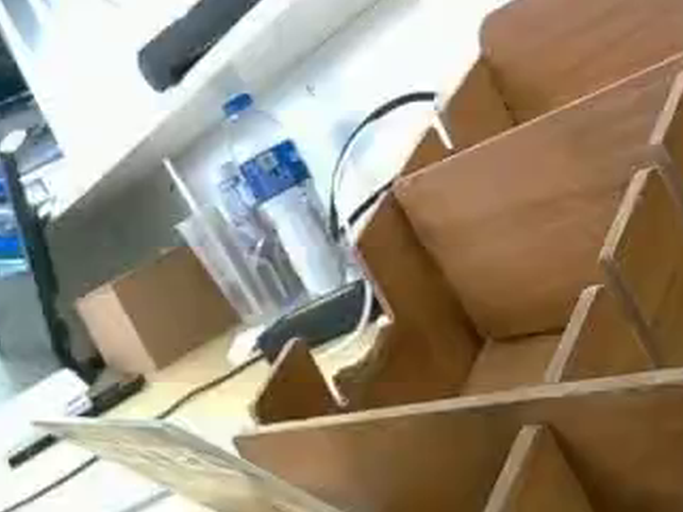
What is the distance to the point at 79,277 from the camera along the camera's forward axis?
1313 mm

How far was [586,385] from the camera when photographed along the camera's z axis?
4.85 inches

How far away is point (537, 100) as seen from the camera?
0.24 m

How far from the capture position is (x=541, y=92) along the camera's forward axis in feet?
0.80

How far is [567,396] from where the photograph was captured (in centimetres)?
12.5

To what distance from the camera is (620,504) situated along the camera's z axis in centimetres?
12.9

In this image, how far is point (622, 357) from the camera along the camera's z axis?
0.460 ft

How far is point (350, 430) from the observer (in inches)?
6.58
